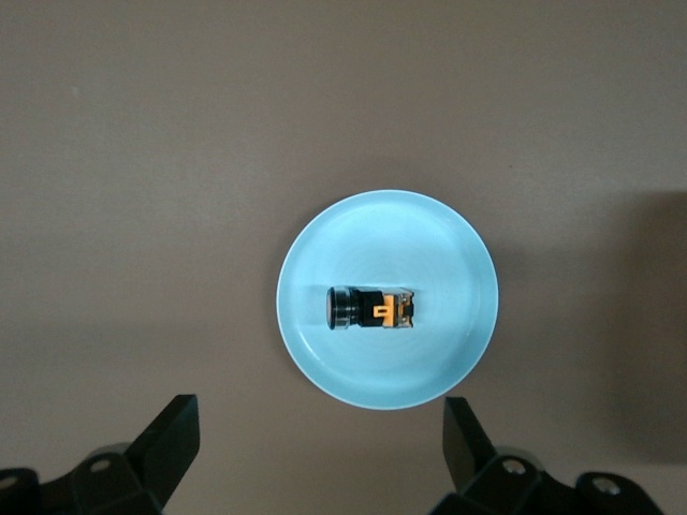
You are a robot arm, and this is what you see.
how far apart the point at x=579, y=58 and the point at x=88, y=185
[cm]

I'd say 42.6 centimetres.

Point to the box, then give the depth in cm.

I don't see the box anywhere in the frame.

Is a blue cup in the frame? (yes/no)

no

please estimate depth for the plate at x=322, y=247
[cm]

Estimated at 35.3 centimetres.

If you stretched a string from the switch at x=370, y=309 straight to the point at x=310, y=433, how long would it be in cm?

About 13.6 centimetres apart.

